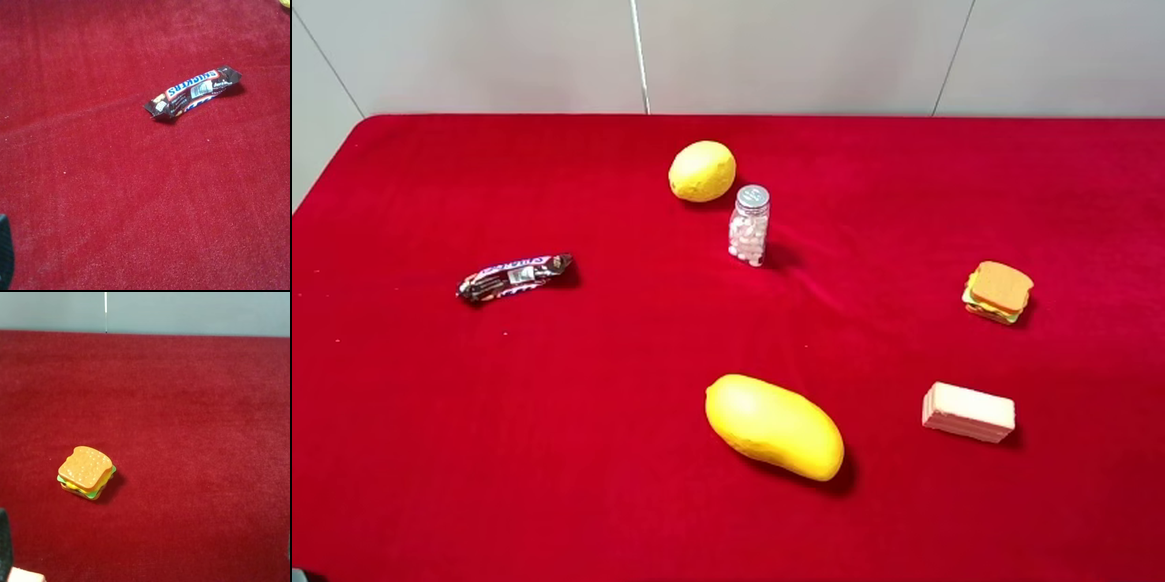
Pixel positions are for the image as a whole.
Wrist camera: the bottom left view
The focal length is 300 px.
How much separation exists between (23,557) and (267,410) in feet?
1.454

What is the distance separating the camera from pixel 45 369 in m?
0.582

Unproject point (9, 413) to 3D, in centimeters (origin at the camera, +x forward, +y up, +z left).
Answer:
(50.1, 4.0, 22.6)

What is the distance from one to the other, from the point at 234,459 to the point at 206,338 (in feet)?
1.134

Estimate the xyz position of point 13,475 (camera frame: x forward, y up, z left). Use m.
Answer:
(0.422, -0.054, 0.183)

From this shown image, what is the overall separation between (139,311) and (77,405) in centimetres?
27.6

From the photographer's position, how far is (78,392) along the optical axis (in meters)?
0.543

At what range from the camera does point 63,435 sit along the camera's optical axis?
1.562 feet

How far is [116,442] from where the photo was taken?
47.1cm

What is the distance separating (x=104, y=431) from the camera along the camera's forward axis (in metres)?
0.486

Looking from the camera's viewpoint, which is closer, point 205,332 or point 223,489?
point 223,489

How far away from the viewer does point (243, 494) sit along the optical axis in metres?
0.421

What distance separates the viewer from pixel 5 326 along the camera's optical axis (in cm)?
66.7

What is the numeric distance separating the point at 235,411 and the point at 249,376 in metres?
0.111

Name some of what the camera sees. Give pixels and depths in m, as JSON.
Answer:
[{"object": "toy sandwich", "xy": [87, 472], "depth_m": 0.392}]

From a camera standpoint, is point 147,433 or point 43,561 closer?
point 43,561

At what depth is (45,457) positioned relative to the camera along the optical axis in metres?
0.446

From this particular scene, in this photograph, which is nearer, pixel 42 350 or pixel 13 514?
pixel 13 514
